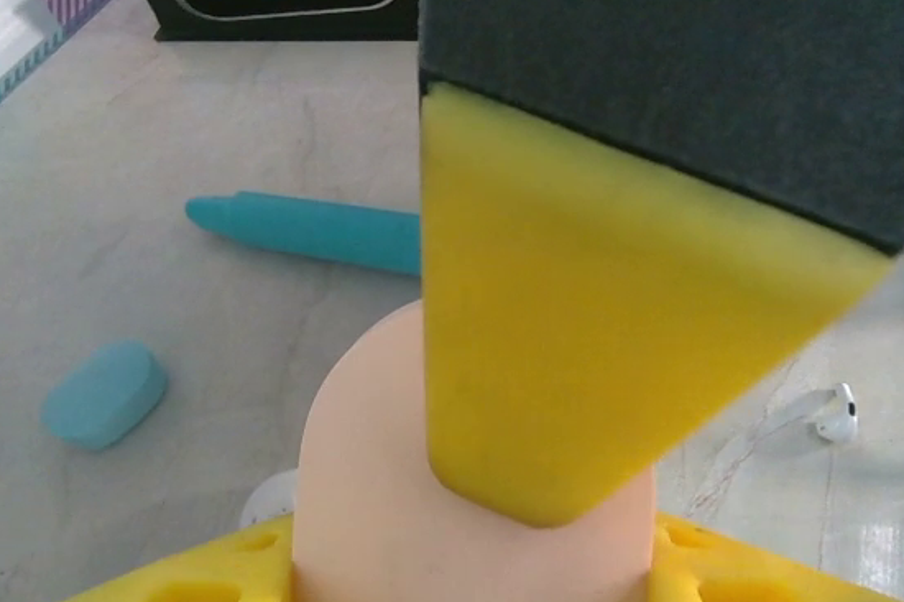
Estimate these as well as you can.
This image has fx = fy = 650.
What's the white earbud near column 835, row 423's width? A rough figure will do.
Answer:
It measures about 1 inch.
